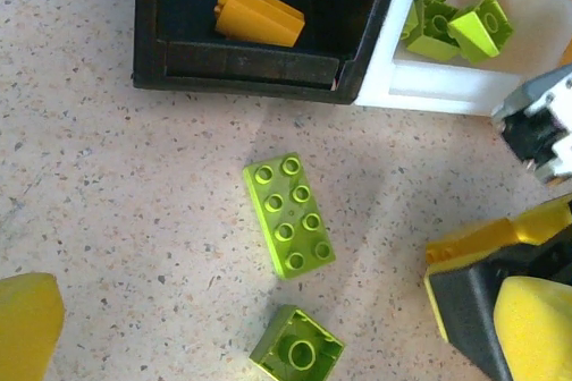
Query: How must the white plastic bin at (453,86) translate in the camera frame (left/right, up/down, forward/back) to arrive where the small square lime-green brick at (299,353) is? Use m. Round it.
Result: left by 0.09 metres, down by 0.13 metres, back by 0.05 metres
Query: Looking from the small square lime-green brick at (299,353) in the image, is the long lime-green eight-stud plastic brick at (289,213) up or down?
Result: up
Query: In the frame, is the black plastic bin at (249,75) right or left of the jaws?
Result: left
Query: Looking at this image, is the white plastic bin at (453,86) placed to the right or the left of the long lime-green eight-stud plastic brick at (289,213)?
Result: right
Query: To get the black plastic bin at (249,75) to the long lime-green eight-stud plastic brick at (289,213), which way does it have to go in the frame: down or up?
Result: down
